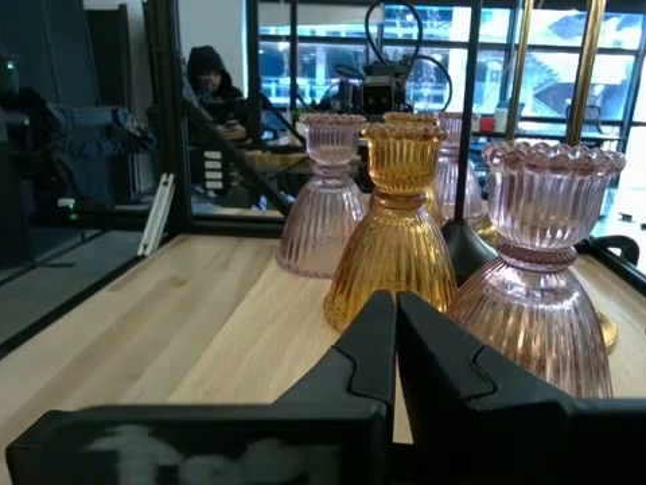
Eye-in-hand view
Say the depth of the holders at (x=395, y=259). Report lengths in metres. Format: JSON
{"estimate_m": 0.191}
Tell me if the spot at pixel (x=136, y=186) is nearer to the camera than 9 metres. Format: JSON
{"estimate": true}
Estimate the camera's range to the spot at pixel (x=225, y=272). Report lengths in metres. Format: JSON
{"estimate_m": 0.639}
What is the distance between the camera and the spot at pixel (x=560, y=423) (metres)? Format: JSON
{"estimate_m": 0.037}
